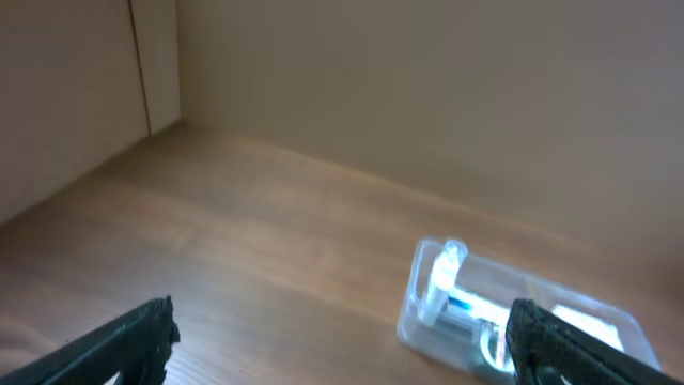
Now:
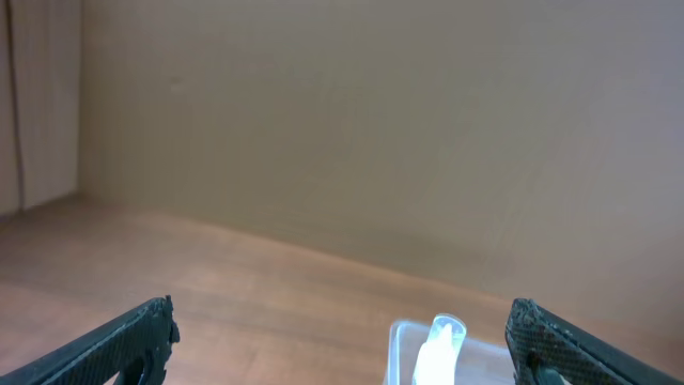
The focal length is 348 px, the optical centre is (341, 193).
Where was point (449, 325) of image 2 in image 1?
[456, 248]
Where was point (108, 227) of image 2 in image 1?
[210, 150]
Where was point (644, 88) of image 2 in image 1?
out of view
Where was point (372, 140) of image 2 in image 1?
[423, 83]
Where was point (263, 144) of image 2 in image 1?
[327, 84]
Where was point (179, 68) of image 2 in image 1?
[255, 16]
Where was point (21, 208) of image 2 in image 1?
[150, 133]
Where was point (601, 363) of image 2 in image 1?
on the gripper
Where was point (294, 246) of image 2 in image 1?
[352, 169]
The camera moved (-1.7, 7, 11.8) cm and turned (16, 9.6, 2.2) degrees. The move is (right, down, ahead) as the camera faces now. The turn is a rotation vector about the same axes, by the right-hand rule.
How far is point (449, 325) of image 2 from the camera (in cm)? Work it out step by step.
Same point in image 1: (456, 248)
Lens distortion: small
Without the rotation = (456, 248) rotated by (-16, -9.6, -2.2) degrees = (405, 347)
Disparity in x = 405 - 449 = -44 px
Pixels from centre = 405 - 341 = 64 px
Depth = (focal length × move right - pixels from centre × move ahead) / disparity = (348 × (-1.7) - 64 × 11.8) / (-44) = (-591.6 - 755.2) / (-44) = -1346.8 / (-44) = 30.6 cm
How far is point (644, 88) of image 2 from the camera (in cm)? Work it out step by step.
Same point in image 1: out of view, so can't triangulate
Depth ≈ 52.2 cm
